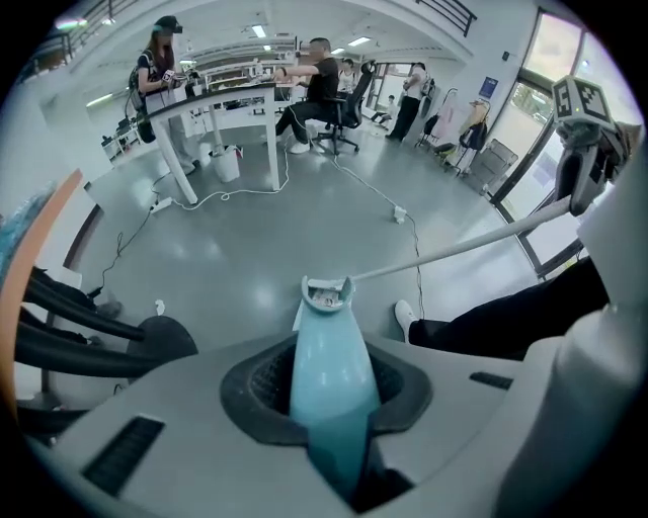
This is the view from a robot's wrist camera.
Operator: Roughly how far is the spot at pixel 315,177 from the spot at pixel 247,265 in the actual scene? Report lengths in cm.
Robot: About 105 cm
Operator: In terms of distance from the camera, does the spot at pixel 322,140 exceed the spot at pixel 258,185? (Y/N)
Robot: Y
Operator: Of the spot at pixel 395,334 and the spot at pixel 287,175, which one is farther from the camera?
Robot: The spot at pixel 287,175
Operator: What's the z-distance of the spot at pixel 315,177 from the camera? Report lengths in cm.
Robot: About 137 cm
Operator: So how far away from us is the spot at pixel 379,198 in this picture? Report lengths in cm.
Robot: About 132 cm
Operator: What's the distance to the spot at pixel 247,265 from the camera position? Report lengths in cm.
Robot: About 82 cm
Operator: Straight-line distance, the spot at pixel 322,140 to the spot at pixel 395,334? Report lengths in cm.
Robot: About 258 cm
